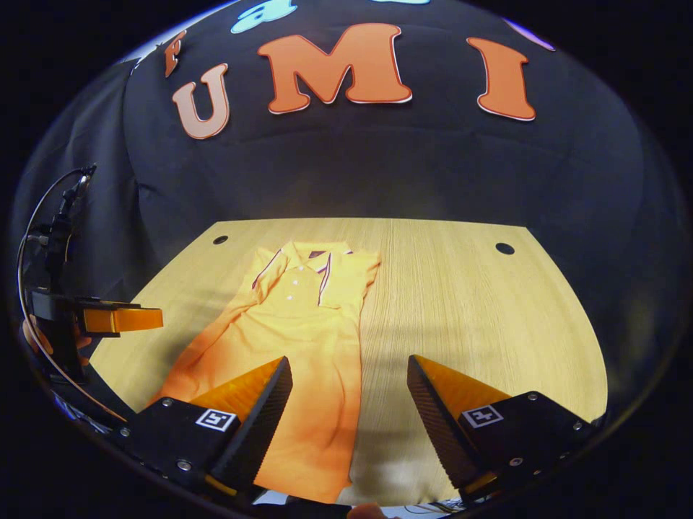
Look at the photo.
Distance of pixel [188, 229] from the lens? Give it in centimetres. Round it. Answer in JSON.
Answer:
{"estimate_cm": 82}
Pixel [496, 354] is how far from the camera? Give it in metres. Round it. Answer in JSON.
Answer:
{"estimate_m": 0.27}
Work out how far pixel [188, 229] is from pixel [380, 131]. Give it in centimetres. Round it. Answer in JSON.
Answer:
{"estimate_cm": 85}
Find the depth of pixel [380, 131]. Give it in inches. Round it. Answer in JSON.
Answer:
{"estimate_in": 19}
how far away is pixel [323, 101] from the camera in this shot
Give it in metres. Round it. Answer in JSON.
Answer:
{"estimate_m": 0.44}
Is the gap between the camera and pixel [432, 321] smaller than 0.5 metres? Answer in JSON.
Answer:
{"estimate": true}
